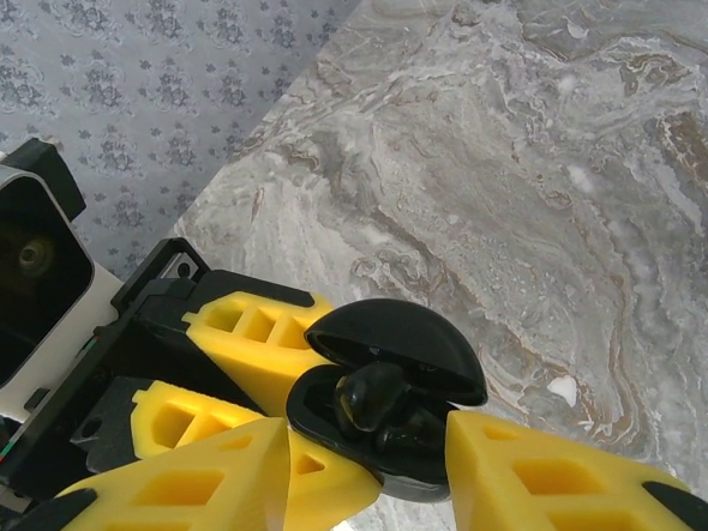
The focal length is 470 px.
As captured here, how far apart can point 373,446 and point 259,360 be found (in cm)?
4.1

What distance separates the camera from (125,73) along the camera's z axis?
1.877 ft

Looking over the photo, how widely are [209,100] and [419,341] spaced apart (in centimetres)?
63.7

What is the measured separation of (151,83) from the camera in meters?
0.596

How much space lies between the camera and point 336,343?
116 mm

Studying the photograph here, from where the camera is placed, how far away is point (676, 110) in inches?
14.78

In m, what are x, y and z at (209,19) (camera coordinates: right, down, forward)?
(-0.188, -0.320, 0.603)

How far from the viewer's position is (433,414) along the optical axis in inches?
4.30

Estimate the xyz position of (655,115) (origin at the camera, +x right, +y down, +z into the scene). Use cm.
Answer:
(25.3, -12.6, 38.2)

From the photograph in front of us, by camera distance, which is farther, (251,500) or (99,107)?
(99,107)

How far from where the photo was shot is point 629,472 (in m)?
0.065

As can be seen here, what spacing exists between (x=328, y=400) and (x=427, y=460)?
0.028m

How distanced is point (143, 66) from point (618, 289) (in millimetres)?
581

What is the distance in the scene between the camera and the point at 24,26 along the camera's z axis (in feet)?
1.618

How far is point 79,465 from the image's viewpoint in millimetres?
133

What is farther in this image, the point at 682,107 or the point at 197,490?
the point at 682,107

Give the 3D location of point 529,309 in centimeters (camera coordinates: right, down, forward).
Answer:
(13.9, 3.5, 36.7)

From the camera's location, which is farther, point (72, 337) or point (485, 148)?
point (485, 148)

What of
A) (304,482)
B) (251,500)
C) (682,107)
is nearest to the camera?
(251,500)

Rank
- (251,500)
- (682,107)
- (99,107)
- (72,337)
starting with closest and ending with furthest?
(251,500), (72,337), (682,107), (99,107)

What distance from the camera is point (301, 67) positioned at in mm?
721

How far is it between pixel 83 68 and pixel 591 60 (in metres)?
0.553

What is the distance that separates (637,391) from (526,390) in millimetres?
72
